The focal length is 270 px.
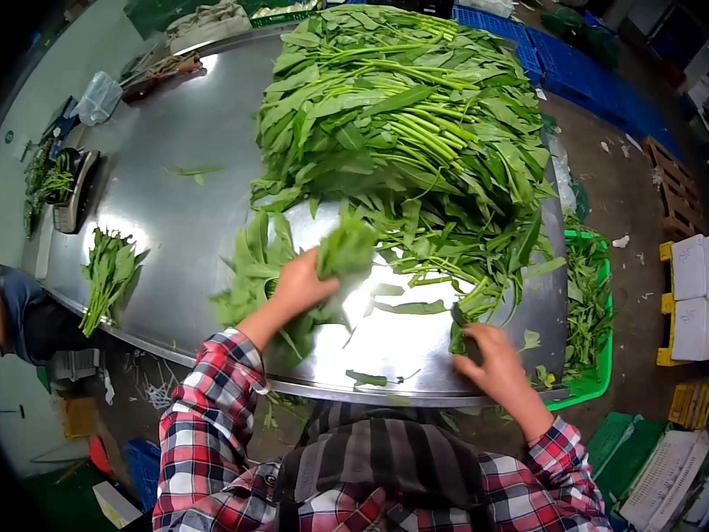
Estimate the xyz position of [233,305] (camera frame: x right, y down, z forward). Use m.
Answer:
(-0.221, 0.071, 0.461)

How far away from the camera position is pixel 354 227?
0.395m

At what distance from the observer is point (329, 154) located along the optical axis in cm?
38.6

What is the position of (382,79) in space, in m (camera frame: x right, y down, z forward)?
(0.035, -0.278, 0.338)

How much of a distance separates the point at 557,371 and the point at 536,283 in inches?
7.88

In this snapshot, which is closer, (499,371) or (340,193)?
(499,371)

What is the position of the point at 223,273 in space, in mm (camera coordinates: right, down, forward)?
(-278, 15, 531)

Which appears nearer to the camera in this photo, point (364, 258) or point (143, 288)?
point (364, 258)

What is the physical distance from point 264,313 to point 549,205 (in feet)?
2.031

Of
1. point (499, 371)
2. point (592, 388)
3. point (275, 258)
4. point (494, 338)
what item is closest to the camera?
point (499, 371)

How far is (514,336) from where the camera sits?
17.77 inches

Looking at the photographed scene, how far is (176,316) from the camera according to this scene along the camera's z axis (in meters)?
0.527

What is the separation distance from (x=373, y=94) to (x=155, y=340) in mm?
677

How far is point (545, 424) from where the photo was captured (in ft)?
0.832

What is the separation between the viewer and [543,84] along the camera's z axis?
4.313ft

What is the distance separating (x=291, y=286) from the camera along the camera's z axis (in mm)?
394

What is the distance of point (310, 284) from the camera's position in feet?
1.308

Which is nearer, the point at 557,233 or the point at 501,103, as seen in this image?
the point at 501,103

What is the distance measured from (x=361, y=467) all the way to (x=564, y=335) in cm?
51.7

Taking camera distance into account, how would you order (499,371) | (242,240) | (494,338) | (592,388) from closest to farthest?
(499,371) → (494,338) → (242,240) → (592,388)

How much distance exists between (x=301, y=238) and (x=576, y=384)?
1006 millimetres

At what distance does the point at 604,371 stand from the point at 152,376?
2.217 meters

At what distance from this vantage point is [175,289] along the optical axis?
0.542m
